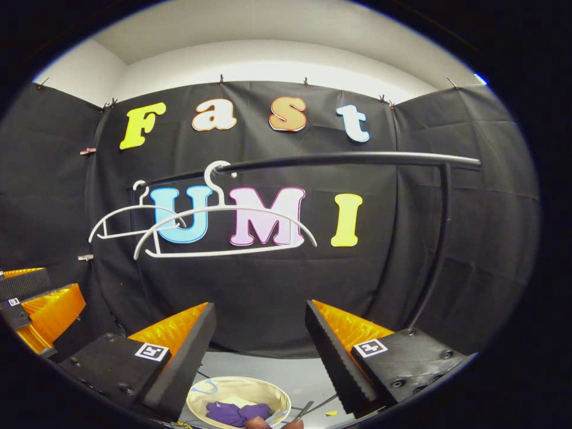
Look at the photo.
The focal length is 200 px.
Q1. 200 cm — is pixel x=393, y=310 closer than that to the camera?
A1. yes

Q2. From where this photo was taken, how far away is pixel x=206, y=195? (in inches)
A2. 31.3

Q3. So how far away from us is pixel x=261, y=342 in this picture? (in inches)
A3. 35.5

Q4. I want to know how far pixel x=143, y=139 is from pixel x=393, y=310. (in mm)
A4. 1803

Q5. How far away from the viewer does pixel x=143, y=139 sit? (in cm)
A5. 72.4

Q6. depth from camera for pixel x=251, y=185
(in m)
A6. 0.832

